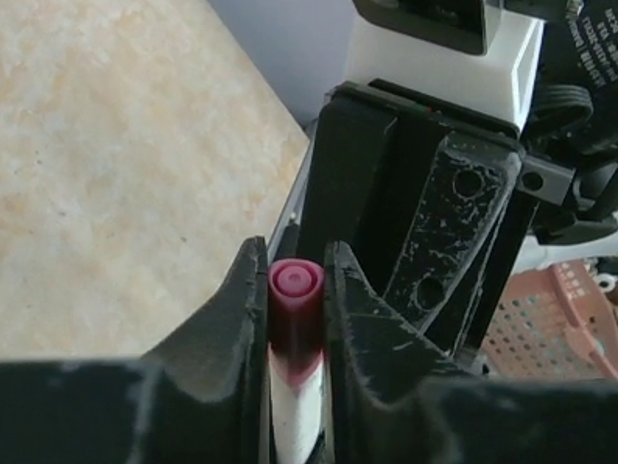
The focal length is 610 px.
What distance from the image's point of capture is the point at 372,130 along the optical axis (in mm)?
173

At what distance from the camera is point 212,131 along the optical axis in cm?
60.9

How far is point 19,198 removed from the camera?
0.406 m

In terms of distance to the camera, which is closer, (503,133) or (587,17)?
(503,133)

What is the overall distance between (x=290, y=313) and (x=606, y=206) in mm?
224

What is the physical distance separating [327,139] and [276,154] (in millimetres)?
522

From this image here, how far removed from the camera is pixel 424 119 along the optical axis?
0.175 metres

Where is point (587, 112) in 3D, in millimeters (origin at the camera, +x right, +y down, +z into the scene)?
(102, -43, 219)

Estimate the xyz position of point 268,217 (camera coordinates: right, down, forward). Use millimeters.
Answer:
(-43, -16, 644)

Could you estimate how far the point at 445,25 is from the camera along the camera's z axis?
6.29 inches

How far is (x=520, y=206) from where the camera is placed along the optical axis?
19.7cm

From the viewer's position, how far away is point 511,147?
0.169 m

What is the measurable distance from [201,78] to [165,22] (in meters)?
0.067

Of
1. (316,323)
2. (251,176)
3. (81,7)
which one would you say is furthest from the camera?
(251,176)

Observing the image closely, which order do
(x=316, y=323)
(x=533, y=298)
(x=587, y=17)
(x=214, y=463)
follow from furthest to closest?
(x=533, y=298)
(x=587, y=17)
(x=316, y=323)
(x=214, y=463)

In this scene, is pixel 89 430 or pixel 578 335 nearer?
pixel 89 430

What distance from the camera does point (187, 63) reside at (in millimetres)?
610

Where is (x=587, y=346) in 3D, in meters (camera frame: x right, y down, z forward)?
(0.407, 0.166, 0.909)

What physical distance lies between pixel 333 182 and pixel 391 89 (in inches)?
1.40

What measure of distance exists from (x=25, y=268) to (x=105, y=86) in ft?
0.600

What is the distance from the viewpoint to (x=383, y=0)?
0.161m

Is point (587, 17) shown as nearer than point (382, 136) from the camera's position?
No
